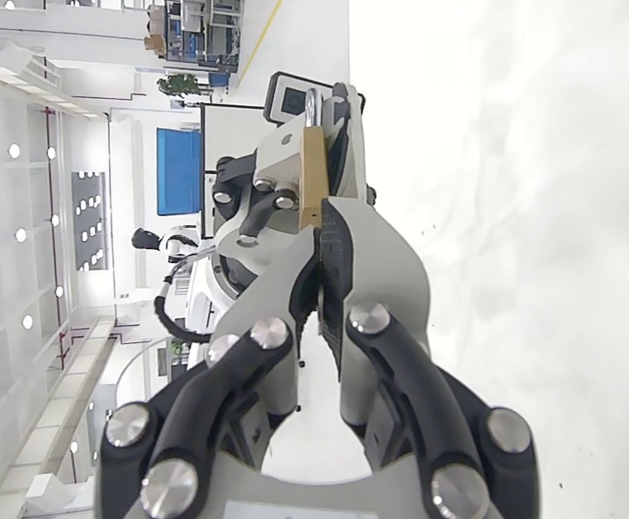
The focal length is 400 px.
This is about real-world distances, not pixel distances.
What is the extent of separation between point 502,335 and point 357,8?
44.9 centimetres

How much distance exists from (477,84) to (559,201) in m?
0.125

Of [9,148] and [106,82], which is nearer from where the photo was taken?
[9,148]

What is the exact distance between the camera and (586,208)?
245mm

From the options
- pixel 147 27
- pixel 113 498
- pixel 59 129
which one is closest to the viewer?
pixel 113 498

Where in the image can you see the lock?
[314,171]

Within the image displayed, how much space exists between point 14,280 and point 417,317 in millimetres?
6291

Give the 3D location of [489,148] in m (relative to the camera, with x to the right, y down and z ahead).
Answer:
(0.144, -0.092, 0.315)

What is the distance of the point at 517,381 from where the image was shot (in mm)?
322

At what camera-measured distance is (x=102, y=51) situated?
4.060 metres

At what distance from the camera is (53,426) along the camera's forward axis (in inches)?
203.55

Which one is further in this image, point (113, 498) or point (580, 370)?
point (580, 370)

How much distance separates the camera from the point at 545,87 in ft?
0.846

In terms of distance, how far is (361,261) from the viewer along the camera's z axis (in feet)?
0.321

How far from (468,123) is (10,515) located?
228.23 inches

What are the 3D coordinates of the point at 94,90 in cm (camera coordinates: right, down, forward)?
(-320.0, -249.5, 537.1)

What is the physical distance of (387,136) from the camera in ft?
1.546

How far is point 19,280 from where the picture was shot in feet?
16.636
